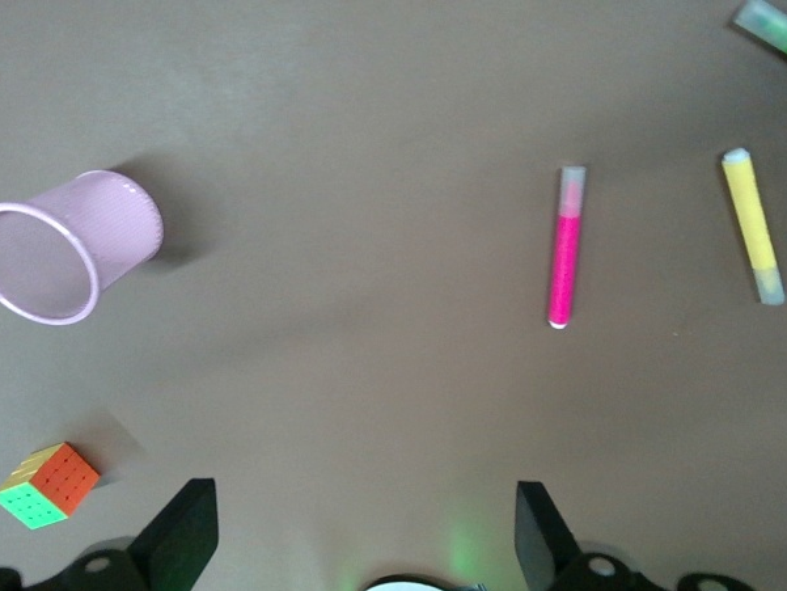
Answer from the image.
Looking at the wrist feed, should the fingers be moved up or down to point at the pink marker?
up
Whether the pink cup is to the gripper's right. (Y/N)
N
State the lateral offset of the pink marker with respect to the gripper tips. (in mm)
right by 138
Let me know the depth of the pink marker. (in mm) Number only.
381
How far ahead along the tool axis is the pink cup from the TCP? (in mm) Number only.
242
